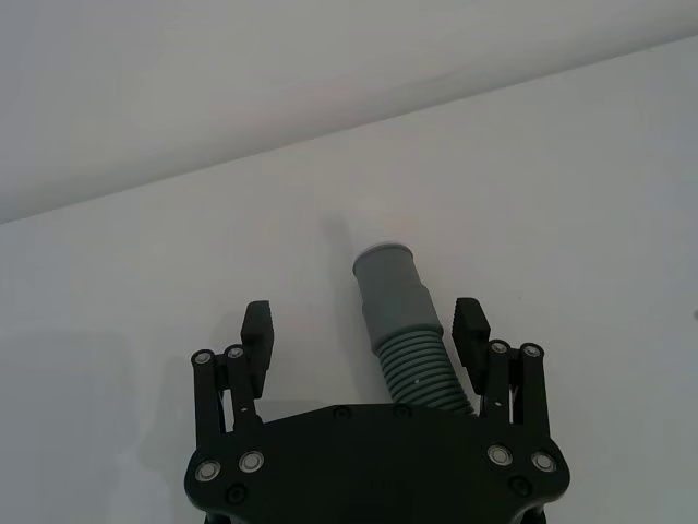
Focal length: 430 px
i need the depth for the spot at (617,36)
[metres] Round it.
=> 0.35
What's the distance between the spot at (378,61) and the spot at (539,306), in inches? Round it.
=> 8
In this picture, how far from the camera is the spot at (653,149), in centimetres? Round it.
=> 27
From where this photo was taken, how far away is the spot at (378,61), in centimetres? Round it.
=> 29
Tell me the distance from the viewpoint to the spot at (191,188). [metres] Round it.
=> 0.26
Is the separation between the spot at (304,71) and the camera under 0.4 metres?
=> Yes
